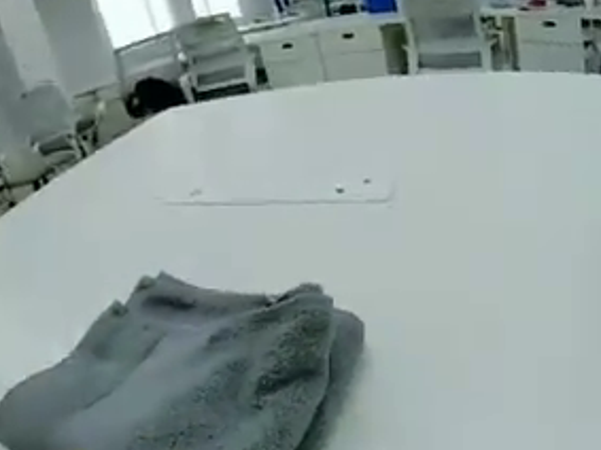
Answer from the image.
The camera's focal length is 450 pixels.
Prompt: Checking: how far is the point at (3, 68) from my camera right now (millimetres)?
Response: 4128 mm

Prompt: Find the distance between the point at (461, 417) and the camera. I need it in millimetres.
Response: 223 mm

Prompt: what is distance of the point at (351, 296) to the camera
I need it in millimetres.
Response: 336 mm

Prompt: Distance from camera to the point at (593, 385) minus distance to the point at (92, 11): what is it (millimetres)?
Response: -3992 mm

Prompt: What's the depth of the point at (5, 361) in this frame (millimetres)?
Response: 338 mm

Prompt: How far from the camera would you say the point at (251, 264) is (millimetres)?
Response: 404 mm

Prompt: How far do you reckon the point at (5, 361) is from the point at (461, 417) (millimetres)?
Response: 381 mm

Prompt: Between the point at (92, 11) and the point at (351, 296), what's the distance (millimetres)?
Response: 5095 mm

